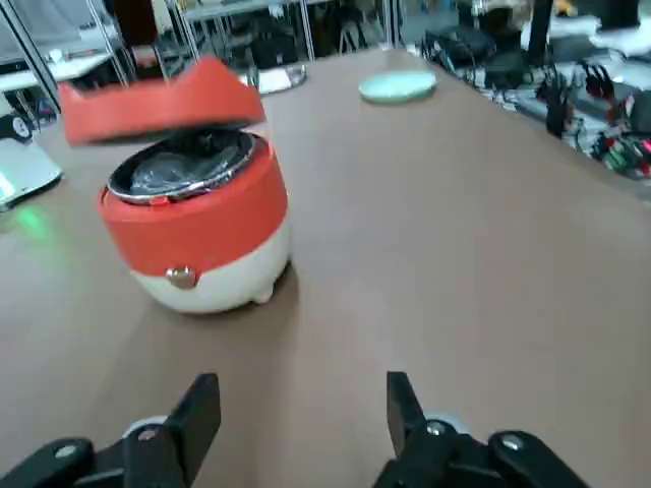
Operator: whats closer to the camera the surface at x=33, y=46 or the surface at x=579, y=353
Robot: the surface at x=579, y=353
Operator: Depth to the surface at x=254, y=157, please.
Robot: 367 millimetres
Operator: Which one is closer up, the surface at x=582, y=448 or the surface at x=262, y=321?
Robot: the surface at x=582, y=448
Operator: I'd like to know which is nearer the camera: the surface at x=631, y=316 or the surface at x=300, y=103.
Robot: the surface at x=631, y=316
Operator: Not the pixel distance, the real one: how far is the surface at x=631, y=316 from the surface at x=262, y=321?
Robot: 344 millimetres
